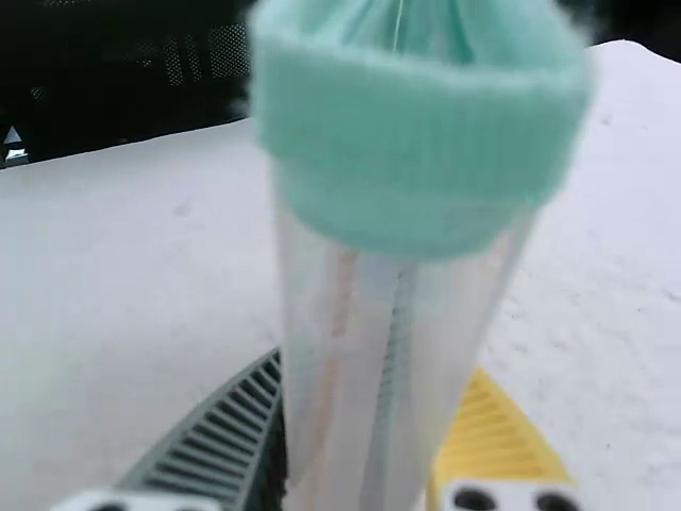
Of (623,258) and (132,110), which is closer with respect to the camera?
(623,258)

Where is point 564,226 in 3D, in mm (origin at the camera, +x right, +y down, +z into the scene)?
(174, -24, 376)

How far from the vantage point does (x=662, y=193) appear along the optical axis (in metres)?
0.410

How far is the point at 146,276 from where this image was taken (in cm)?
33.8

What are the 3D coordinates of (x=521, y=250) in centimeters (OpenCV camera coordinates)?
(12.8, -0.4, 34.3)

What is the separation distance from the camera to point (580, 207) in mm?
395

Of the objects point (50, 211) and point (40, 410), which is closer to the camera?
point (40, 410)

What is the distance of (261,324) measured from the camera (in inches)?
12.02

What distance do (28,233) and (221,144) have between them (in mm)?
183

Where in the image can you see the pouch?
(394, 319)

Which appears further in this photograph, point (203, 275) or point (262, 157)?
point (262, 157)

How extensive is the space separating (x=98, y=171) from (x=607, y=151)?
1.545 feet

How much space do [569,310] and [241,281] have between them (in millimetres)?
220

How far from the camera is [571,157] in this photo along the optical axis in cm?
43.7

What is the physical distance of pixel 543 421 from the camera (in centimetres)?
25.6

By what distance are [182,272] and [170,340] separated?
6.0cm

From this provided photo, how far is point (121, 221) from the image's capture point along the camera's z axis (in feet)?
1.253

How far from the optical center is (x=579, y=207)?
1.296ft
